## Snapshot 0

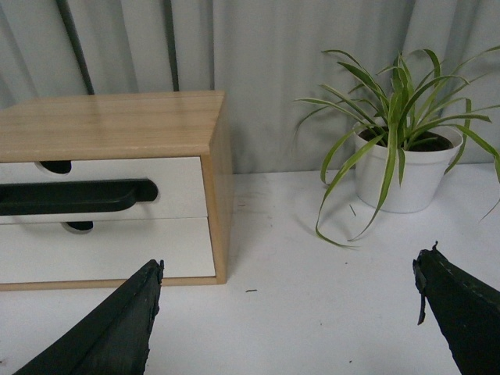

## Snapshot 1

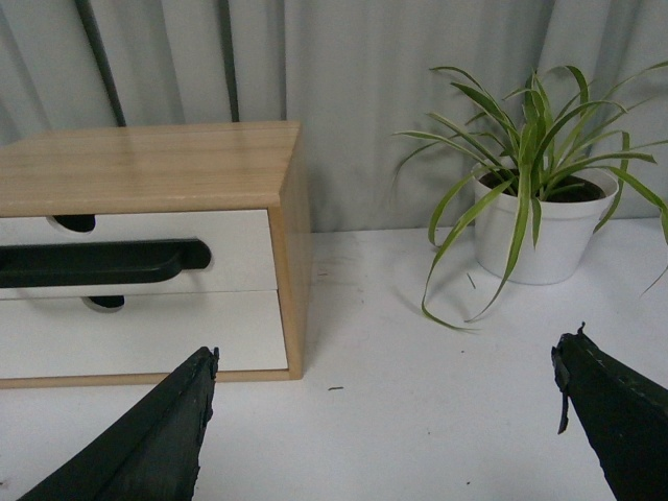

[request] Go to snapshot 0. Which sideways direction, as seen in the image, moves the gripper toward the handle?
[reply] Left
